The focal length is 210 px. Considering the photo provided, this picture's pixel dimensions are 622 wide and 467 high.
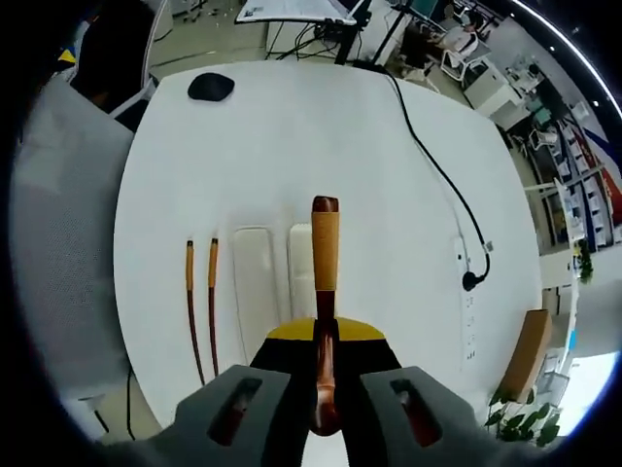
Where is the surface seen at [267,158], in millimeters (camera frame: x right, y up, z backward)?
(-78, 103, -283)

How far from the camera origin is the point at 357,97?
365 mm

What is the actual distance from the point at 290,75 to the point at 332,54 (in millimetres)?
1871

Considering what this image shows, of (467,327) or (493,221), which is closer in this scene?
(467,327)

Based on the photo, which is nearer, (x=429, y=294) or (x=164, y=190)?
(x=164, y=190)

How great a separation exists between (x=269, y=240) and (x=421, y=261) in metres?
0.233

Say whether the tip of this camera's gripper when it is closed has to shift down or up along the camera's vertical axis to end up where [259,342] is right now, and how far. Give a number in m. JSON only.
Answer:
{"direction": "down", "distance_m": 0.086}

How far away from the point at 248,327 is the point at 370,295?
16.7cm

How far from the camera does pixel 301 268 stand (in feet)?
0.792

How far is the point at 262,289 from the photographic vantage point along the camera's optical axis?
0.237m

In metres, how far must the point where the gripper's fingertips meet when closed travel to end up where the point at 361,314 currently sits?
0.150

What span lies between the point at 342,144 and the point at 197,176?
0.233 m

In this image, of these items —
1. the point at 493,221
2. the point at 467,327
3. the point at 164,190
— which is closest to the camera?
the point at 164,190

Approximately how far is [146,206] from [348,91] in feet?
1.416

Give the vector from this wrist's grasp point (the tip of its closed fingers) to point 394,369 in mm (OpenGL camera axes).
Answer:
(16, 3, 68)

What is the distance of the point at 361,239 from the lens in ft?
0.934

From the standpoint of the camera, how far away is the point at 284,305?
23.8 centimetres

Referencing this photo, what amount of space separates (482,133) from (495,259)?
0.457 metres

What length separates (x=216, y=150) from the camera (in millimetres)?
268

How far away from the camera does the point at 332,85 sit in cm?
36.1

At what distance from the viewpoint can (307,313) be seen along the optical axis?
0.230 m

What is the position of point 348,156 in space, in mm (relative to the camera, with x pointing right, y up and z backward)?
(44, 116, -316)

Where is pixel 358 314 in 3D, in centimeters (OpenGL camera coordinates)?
(5.0, -11.5, -25.7)

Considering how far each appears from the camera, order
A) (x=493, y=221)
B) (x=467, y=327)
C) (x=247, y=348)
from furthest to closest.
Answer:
1. (x=493, y=221)
2. (x=467, y=327)
3. (x=247, y=348)

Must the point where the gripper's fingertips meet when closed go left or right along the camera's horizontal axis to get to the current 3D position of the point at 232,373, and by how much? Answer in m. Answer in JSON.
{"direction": "left", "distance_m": 0.043}

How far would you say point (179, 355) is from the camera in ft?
0.609

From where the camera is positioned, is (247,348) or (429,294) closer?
(247,348)
